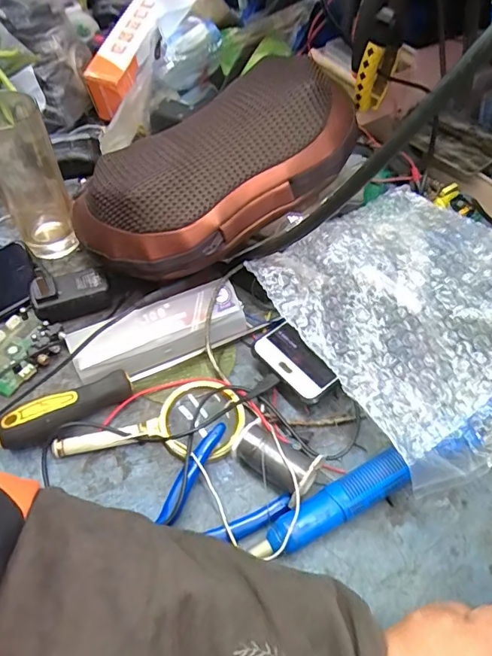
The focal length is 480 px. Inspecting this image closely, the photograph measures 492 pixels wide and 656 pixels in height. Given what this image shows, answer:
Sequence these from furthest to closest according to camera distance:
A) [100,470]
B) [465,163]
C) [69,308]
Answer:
[465,163] → [69,308] → [100,470]

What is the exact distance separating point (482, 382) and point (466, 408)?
20 millimetres

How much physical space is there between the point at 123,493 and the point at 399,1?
1.527 feet

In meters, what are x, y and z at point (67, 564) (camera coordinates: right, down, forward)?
(-0.094, 0.124, 0.252)

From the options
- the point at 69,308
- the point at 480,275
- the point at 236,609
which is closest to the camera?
the point at 236,609

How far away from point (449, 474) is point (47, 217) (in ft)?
1.514

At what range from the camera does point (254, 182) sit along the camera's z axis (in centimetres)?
41.2

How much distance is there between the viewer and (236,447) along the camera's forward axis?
0.367 metres

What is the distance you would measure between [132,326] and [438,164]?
0.396 m

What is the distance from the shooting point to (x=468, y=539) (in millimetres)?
348

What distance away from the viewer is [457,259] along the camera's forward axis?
1.142ft

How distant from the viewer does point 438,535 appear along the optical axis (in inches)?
13.80

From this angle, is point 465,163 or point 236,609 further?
point 465,163

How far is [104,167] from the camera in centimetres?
42.5

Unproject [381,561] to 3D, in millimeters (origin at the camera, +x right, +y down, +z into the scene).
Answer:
(95, 165, 340)

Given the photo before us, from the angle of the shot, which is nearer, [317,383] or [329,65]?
[317,383]

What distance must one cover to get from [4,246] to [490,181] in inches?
20.75

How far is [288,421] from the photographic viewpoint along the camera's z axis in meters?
0.399

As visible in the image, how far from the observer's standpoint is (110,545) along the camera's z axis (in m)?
0.270

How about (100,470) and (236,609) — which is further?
(100,470)

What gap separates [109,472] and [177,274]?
0.175 m

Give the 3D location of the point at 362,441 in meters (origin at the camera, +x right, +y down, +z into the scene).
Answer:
(0.094, 0.093, 0.391)

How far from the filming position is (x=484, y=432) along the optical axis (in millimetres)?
364
